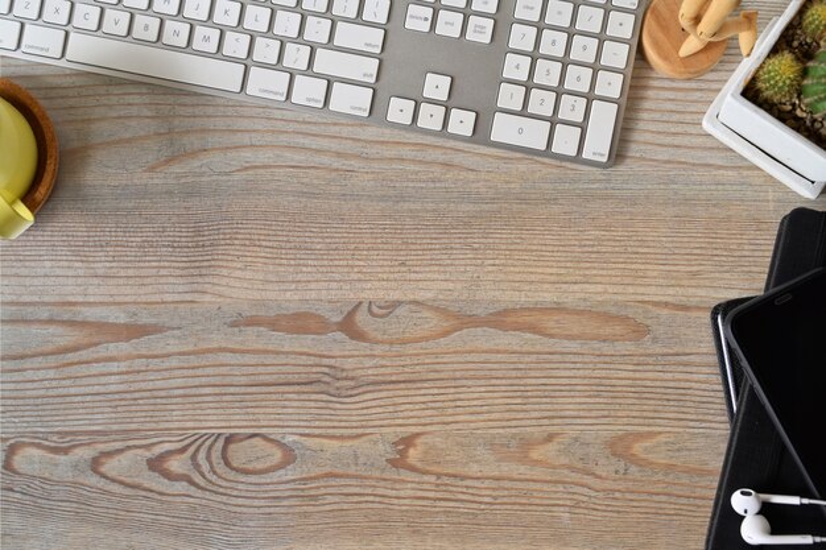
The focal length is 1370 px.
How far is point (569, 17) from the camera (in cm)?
84.8
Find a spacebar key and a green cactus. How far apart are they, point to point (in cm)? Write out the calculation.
Spacebar key: pixel (156, 62), depth ~ 86.4 cm
Green cactus: pixel (780, 77), depth ~ 79.4 cm
Gap across the image ~ 37.6 cm
Depth gap = 86.4 - 79.4 = 7.0 cm
Total distance = sqrt(gap across the image**2 + depth gap**2) = sqrt(37.6**2 + 7.0**2) = 38.2 cm
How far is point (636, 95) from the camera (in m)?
0.858
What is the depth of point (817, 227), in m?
0.823
